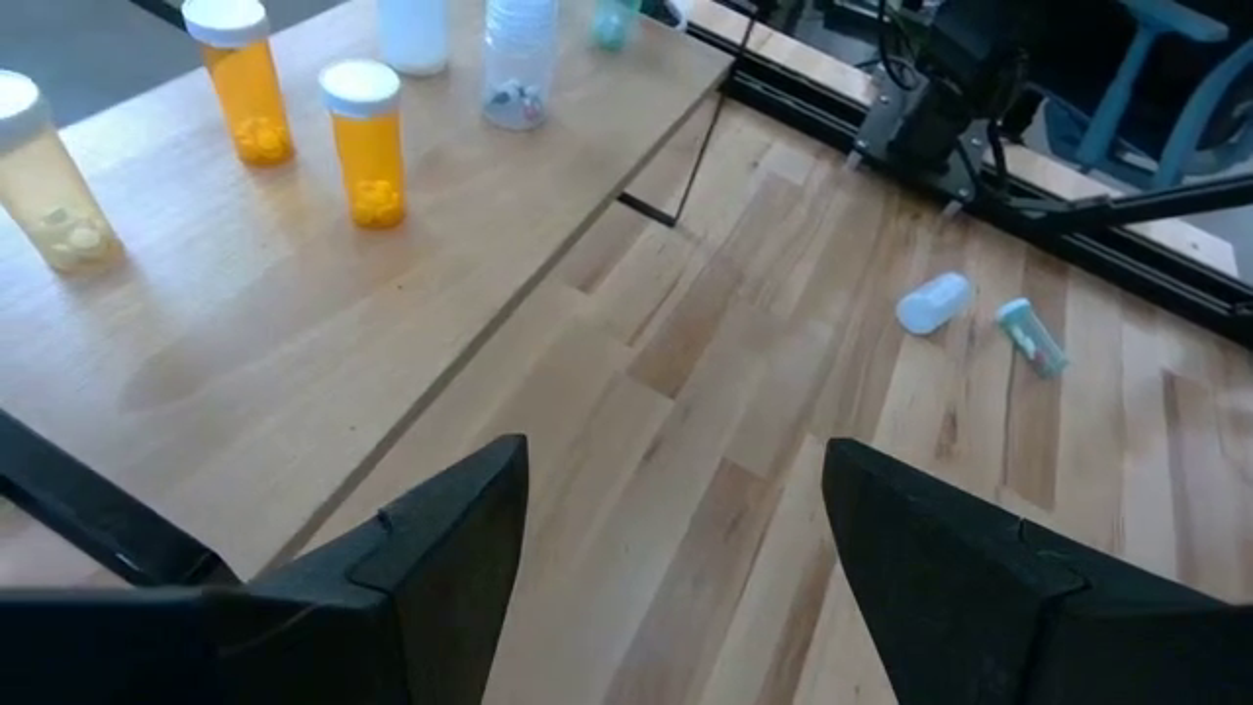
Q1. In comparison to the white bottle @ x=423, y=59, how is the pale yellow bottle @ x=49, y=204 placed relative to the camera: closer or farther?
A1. Closer.

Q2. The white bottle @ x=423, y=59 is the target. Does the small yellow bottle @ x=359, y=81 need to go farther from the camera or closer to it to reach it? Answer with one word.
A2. Farther.

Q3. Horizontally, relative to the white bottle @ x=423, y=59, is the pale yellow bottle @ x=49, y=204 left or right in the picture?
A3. Left.

